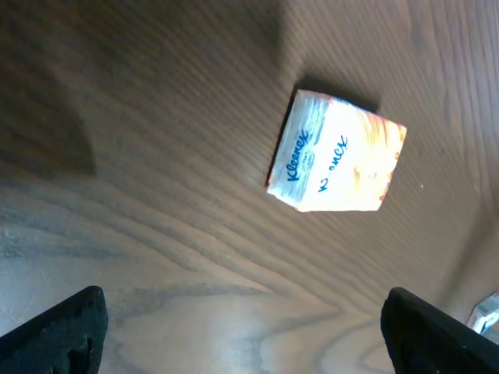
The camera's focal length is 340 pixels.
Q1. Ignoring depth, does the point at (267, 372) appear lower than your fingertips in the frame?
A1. yes

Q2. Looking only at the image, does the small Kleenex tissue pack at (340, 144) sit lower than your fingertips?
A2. no

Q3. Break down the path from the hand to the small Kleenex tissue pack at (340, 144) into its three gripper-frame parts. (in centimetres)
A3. 4.5 right, then 2.2 up, then 7.6 forward

